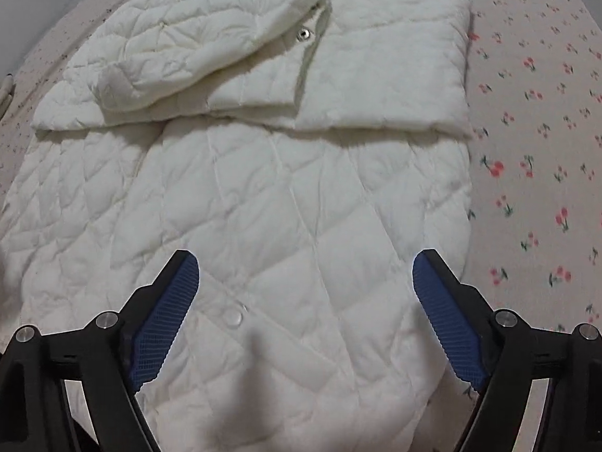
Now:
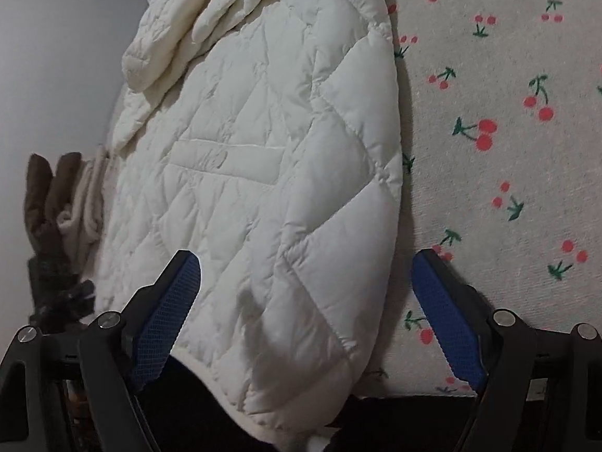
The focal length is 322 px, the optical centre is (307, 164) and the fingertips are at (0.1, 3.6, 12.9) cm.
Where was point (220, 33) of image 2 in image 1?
[244, 116]
